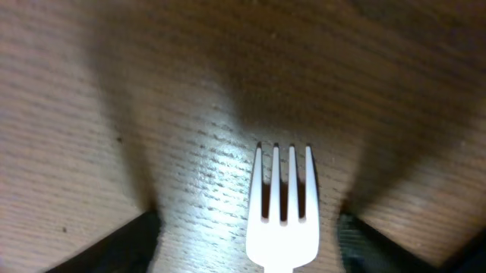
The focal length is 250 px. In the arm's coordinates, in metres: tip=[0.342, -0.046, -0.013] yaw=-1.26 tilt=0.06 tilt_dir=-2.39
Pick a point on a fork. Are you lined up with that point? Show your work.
Fork: pixel (282, 242)
Where the gripper would land: (242, 224)
Gap right in the picture: about 0.015 m
Gap up in the picture: about 0.003 m
Picture right, in the arm's axes = (cos(yaw), sin(yaw)) = (cos(-1.26), sin(-1.26)) = (0.306, -0.952)
Picture up, in the arm's axes = (-sin(yaw), cos(yaw)) = (0.952, 0.306)
Move = gap right * picture right + gap up * picture up = 0.015 * (0.306, -0.952) + 0.003 * (0.952, 0.306) = (0.007, -0.013) m
New position = tip + move = (0.342, -0.046) + (0.007, -0.013) = (0.349, -0.059) m
Distance to move = sqrt(0.007^2 + (-0.013)^2) = 0.015 m
Lined up (within 0.02 m)? 0.015 < 0.02, so yes
